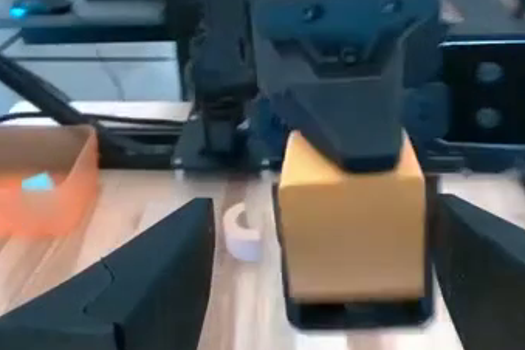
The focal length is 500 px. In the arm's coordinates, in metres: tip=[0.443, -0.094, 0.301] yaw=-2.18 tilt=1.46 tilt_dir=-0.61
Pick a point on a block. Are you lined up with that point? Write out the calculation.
Block: at (350, 223)
Going straight down, the gripper lands at: (323, 218)
Offset right in the picture ≈ 0.006 m
Offset up in the picture ≈ -0.002 m
Picture right, in the arm's axes = (cos(yaw), sin(yaw)) = (cos(-2.18), sin(-2.18)) = (-0.572, -0.820)
Picture up, in the arm's axes = (-sin(yaw), cos(yaw)) = (0.820, -0.572)
Move = offset right × picture right + offset up × picture up = 0.006 × (-0.572, -0.820) + (-0.002) × (0.820, -0.572) = (-0.005, -0.004) m
Target = tip + move = (0.443, -0.094) + (-0.005, -0.004) = (0.438, -0.098) m
Distance to move = √((-0.005)² + (-0.004)²) = 0.006 m
Lined up (within 0.02 m)? 0.006 < 0.02, so yes
